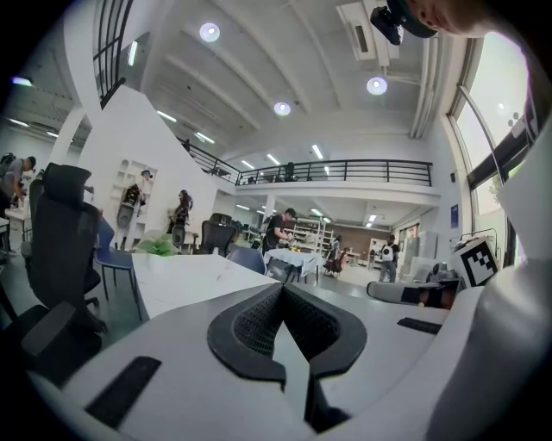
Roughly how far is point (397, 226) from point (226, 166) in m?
9.507

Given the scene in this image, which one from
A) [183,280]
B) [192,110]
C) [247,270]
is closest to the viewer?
[183,280]

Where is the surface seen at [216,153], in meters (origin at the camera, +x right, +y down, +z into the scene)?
(-3.878, -4.147, 7.198)

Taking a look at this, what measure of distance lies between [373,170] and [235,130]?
6.654 meters

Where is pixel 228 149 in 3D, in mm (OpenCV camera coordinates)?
(-2951, -4247, 7016)

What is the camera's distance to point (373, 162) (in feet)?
10.818

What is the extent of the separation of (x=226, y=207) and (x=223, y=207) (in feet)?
0.504

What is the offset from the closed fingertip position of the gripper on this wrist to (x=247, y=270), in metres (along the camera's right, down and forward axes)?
(-0.229, 0.308, 0.774)

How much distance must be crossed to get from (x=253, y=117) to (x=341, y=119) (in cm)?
390.1

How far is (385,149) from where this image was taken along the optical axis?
3.256 m

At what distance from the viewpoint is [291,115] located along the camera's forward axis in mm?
4840

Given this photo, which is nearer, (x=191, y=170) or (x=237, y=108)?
(x=191, y=170)

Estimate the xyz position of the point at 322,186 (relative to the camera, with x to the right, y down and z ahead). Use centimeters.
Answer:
(128.9, -97.7, 363.9)

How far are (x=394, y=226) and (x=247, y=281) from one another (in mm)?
7823

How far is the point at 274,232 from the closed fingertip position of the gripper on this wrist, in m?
2.372

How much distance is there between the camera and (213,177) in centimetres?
493.5

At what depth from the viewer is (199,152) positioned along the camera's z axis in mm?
4836

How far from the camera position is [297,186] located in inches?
160.55

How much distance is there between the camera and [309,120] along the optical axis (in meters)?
4.572

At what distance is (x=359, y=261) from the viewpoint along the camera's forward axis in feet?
20.673

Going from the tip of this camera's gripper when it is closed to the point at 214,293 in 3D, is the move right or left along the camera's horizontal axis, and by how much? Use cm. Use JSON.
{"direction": "left", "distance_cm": 29.0}

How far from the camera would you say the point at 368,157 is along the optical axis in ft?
11.491

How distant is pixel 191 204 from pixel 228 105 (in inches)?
185.21

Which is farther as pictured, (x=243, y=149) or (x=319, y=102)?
(x=243, y=149)

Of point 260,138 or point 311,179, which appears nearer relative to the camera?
point 311,179

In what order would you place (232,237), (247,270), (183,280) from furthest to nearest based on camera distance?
1. (232,237)
2. (247,270)
3. (183,280)

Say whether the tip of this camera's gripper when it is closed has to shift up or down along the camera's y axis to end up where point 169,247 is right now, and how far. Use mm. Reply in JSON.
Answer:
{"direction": "down", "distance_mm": 81}
